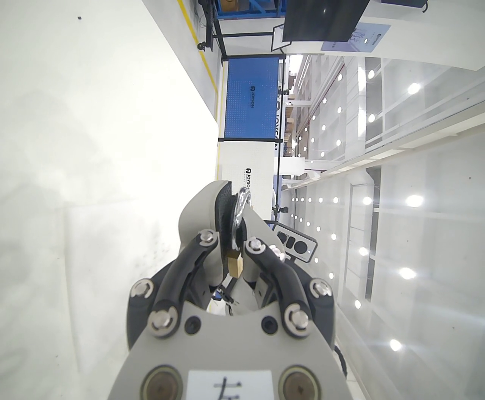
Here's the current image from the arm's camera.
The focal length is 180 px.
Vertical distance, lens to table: 177mm
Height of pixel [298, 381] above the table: 194mm
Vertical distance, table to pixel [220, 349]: 171mm
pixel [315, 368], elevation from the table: 199mm
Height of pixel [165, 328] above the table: 152mm
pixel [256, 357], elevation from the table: 182mm
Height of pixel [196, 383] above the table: 166mm
